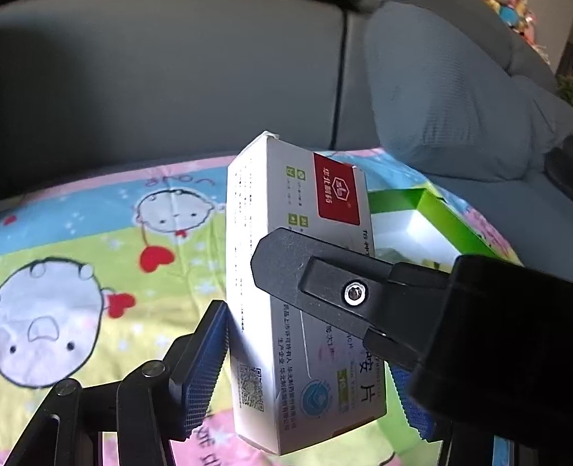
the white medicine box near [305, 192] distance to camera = 10.6 cm
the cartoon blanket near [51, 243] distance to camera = 30.3 cm
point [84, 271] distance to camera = 28.2 cm
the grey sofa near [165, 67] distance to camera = 46.1 cm
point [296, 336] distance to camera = 8.5 cm
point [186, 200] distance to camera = 40.2 cm
